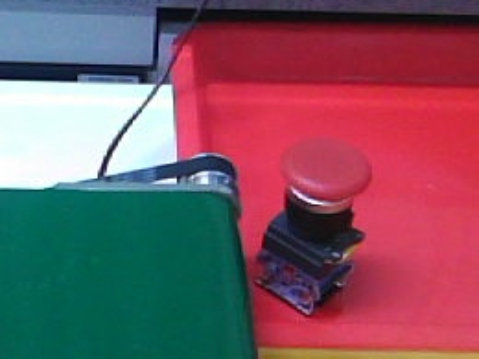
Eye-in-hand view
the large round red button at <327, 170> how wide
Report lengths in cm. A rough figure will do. Approximately 4 cm
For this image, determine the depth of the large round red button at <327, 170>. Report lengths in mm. Approximately 381 mm
